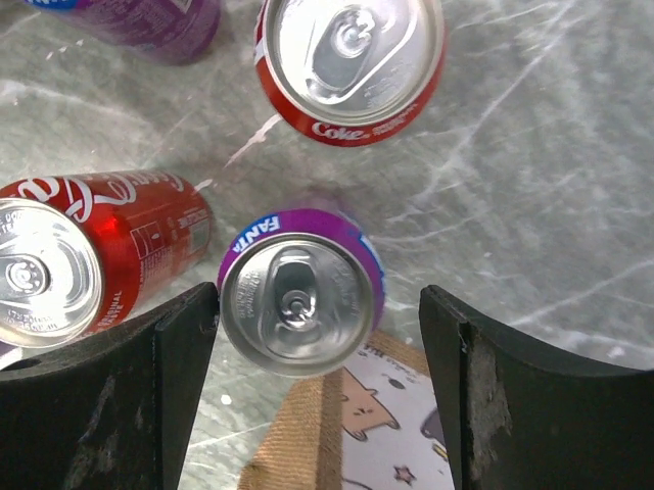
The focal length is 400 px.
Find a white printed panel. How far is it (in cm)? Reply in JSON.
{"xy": [399, 439], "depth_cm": 18.0}
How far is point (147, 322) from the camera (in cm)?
9.9
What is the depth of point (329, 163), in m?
0.24
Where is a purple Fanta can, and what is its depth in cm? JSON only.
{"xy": [298, 296], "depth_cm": 14.0}
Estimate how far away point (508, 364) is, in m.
0.08
